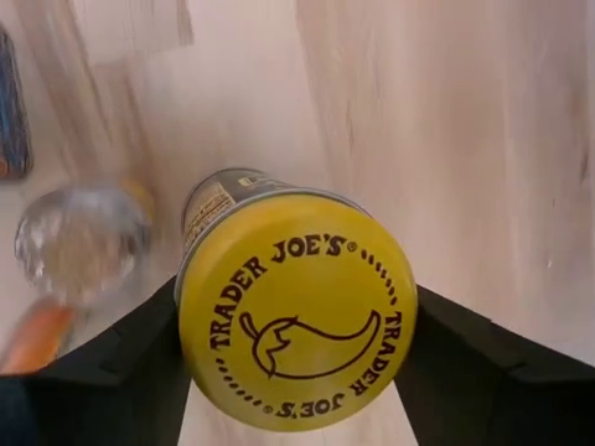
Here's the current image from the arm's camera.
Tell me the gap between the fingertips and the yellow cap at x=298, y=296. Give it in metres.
~0.035 m
